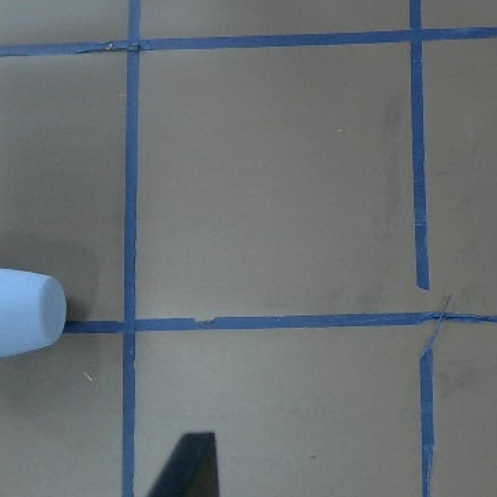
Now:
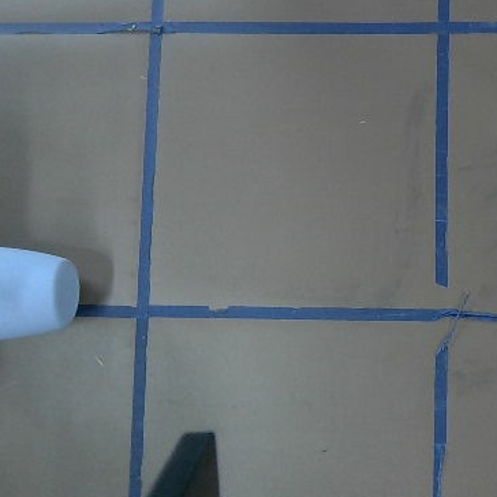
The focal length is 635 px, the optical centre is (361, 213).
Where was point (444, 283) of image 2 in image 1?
[426, 286]
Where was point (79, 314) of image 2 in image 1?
[66, 331]
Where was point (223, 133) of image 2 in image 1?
[202, 146]
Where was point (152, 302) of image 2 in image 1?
[138, 316]
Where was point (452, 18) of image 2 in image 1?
[424, 25]
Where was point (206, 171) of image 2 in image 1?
[188, 185]
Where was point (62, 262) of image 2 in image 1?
[47, 280]
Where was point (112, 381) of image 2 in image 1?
[101, 396]
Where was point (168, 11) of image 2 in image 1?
[145, 29]
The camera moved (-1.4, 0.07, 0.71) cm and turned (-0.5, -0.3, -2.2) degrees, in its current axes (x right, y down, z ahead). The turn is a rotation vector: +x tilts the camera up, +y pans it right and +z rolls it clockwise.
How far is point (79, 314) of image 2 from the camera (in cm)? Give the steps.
Match in image 1: (66, 331)
Lens distortion: small
Without the rotation = (66, 331) rotated by (0.5, 0.3, 2.2) degrees = (66, 314)
Parallax in x = 66 - 79 = -13 px
Pixels from centre = 66 - 361 = -295 px
Depth = (focal length * move right - pixels from centre * move ahead) / parallax = (635 * (-1.4) - (-295) * 0.71) / (-13) = (-889 - (-209.45)) / (-13) = -679.55 / (-13) = 52.3 cm
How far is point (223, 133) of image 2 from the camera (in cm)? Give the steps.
Match in image 1: (202, 146)
Lens distortion: small
Without the rotation = (202, 146) rotated by (0.5, 0.3, 2.2) degrees = (208, 134)
Parallax in x = 208 - 223 = -15 px
Pixels from centre = 208 - 361 = -153 px
Depth = (focal length * move right - pixels from centre * move ahead) / parallax = (635 * (-1.4) - (-153) * 0.71) / (-15) = (-889 - (-108.63)) / (-15) = -780.37 / (-15) = 52.0 cm
